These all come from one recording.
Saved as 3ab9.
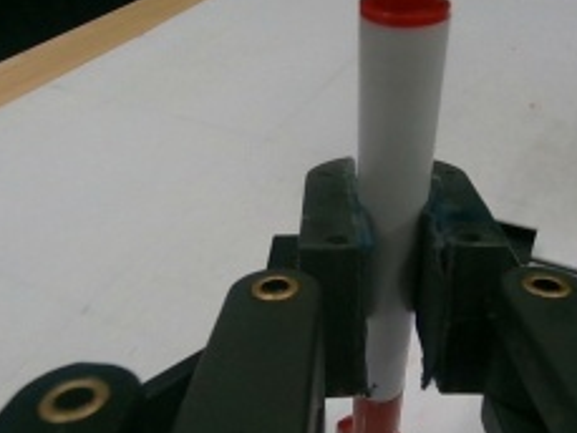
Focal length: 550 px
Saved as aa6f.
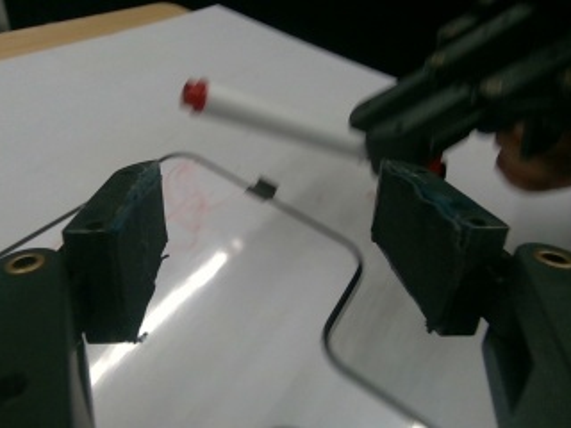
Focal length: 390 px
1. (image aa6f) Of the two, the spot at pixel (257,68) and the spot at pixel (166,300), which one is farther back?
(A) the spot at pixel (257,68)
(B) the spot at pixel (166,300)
A
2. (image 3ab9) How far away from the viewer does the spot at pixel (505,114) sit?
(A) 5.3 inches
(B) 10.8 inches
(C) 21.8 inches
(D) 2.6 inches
B
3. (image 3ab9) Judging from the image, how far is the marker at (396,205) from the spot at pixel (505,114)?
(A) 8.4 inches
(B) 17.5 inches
A
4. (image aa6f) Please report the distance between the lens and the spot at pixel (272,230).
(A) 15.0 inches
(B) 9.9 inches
B
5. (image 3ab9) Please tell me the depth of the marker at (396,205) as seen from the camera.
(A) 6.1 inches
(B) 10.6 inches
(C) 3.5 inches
C
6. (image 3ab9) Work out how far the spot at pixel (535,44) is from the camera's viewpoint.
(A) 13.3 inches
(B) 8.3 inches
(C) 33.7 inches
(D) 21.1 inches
A
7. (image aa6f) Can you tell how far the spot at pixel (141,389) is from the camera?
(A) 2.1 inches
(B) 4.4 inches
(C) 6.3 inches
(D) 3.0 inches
C
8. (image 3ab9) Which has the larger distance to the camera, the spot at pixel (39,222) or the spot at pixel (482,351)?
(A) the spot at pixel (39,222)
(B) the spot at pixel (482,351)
A
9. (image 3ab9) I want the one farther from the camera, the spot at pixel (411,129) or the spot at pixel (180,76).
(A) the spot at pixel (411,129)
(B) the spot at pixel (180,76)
B
